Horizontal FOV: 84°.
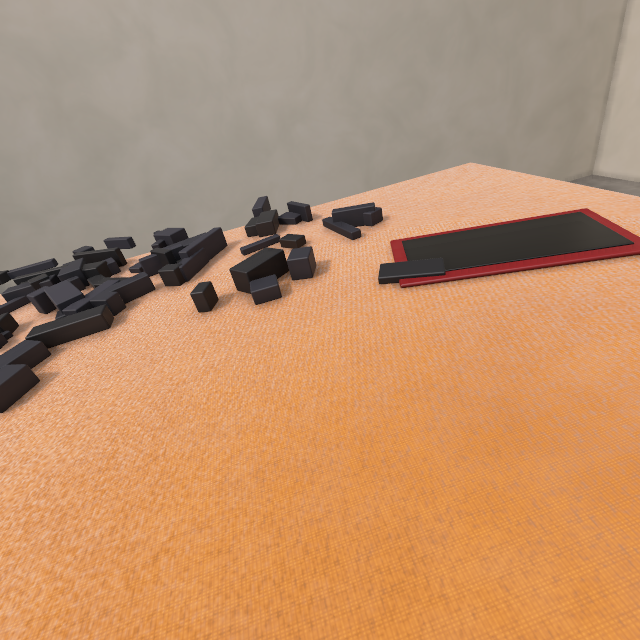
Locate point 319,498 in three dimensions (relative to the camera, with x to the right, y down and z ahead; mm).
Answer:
(0, 153, 303)

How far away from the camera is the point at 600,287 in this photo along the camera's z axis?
46.1cm

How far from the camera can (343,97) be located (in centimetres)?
218.4

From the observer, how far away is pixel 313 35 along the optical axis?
1.997m

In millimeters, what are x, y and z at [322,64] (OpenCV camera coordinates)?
(15, -1503, 2074)

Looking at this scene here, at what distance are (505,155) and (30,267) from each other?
2.932 metres

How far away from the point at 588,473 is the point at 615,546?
0.173 feet

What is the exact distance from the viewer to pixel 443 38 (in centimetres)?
215.1

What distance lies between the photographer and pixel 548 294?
18.55 inches

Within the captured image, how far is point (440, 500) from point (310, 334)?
281mm

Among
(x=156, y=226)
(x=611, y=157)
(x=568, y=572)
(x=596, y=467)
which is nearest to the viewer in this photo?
(x=568, y=572)

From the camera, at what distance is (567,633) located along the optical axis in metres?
0.205

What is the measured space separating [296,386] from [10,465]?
347 millimetres

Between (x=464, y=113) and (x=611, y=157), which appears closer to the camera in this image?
(x=464, y=113)

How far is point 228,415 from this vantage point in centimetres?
40.8

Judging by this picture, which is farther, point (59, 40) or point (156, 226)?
point (156, 226)

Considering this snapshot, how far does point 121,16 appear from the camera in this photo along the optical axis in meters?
1.779

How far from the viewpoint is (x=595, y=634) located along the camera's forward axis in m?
0.202

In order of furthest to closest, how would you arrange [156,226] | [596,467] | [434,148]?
[434,148] > [156,226] > [596,467]

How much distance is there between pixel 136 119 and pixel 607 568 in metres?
2.517

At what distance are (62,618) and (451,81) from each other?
9.437 feet

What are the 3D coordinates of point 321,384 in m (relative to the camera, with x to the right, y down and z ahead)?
(0.002, 0.077, 0.418)

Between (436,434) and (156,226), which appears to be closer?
(436,434)
